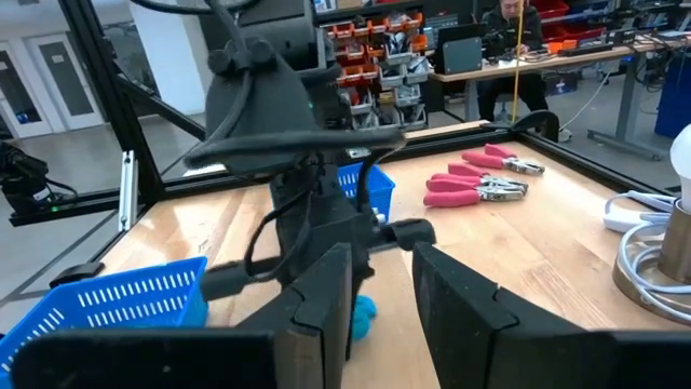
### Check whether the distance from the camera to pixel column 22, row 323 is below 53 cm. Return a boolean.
true

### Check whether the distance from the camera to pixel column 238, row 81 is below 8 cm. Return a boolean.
false

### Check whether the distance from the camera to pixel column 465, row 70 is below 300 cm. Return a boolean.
true

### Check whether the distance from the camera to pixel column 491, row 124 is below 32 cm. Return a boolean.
false

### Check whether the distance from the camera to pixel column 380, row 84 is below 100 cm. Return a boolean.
false

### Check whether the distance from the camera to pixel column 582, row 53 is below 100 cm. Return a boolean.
false

